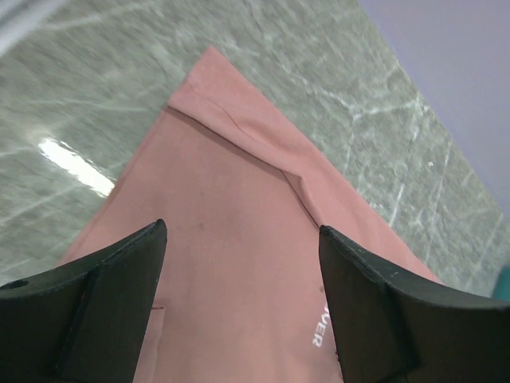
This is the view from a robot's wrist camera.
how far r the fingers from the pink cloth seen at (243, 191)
197 mm
